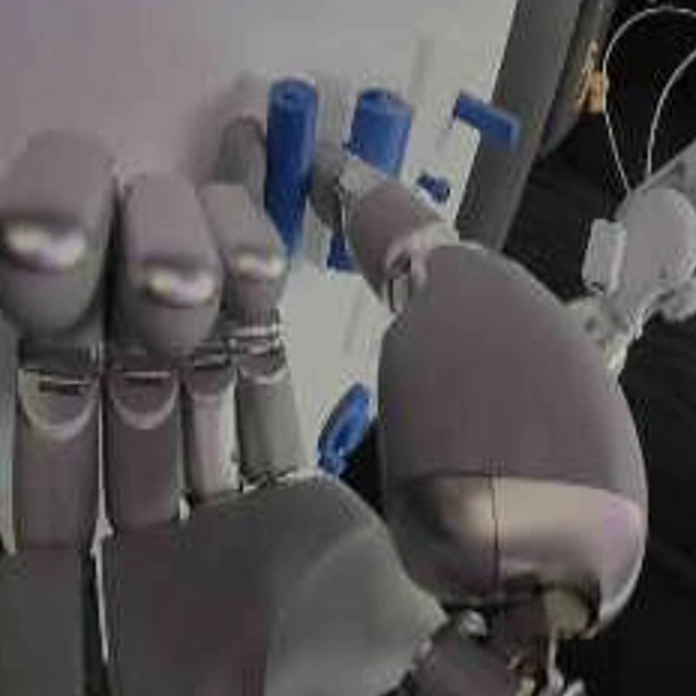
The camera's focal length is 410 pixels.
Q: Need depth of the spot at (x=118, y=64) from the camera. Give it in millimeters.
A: Around 77 millimeters
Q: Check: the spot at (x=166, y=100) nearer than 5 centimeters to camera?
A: No
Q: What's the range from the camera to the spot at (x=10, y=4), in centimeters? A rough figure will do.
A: Around 5 centimeters
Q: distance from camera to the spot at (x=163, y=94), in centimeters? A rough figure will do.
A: Around 9 centimeters
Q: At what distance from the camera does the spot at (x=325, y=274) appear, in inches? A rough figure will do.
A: Around 8 inches
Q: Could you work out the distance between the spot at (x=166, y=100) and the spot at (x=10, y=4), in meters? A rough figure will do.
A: Around 0.05 meters
